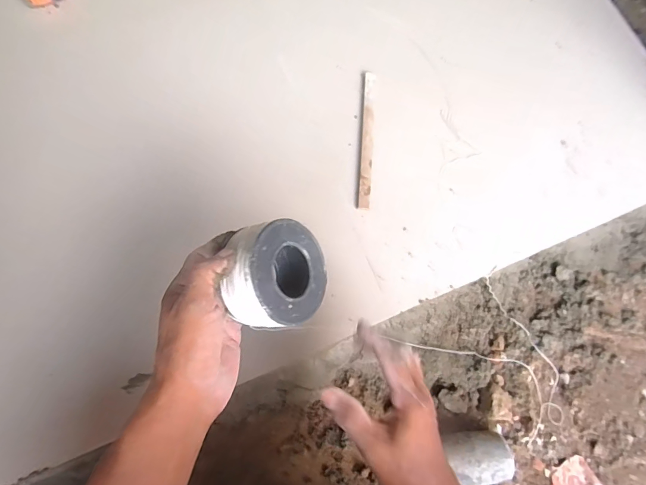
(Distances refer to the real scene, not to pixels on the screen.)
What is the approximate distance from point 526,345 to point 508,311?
2.04 inches

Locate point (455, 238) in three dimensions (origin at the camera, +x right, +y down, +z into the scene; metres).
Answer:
(0.192, -0.006, 0.552)

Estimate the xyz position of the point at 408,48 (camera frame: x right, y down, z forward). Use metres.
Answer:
(0.140, -0.318, 0.622)

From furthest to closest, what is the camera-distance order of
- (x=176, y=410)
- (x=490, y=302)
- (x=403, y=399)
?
(x=490, y=302)
(x=403, y=399)
(x=176, y=410)

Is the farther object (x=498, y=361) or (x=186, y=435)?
(x=498, y=361)

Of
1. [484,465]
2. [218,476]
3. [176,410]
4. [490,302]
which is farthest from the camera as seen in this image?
[490,302]

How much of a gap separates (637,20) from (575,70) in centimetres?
22.6

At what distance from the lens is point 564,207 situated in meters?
0.58

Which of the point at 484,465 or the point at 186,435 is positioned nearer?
the point at 186,435

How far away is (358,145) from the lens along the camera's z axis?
57.4 cm

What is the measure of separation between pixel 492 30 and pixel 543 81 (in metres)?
0.12

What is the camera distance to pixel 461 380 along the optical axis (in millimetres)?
527

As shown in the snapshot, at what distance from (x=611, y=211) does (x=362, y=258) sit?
39.0cm

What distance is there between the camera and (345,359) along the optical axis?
522mm

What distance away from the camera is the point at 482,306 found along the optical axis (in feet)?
1.83

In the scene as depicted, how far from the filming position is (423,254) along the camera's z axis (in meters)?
0.54

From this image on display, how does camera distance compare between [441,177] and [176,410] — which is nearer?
[176,410]

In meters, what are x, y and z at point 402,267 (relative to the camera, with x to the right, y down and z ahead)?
(0.111, 0.036, 0.534)

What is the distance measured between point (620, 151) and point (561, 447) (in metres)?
0.45

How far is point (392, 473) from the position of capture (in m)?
0.29

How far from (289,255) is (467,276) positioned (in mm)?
300

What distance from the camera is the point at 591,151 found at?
23.51 inches

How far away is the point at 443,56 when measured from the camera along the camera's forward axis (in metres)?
0.62
